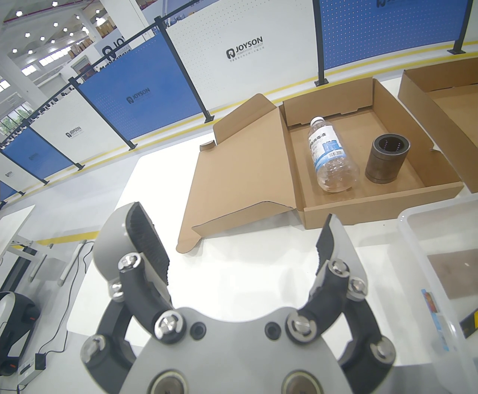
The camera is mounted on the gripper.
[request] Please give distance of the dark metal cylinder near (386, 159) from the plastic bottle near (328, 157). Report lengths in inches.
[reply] 3.3 in
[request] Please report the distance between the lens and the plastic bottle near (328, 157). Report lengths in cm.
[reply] 30.1 cm
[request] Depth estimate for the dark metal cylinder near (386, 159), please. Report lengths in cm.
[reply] 26.5 cm
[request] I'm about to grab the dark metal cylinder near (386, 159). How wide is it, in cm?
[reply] 5.2 cm
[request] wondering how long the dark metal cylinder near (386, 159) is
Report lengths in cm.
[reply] 8.3 cm
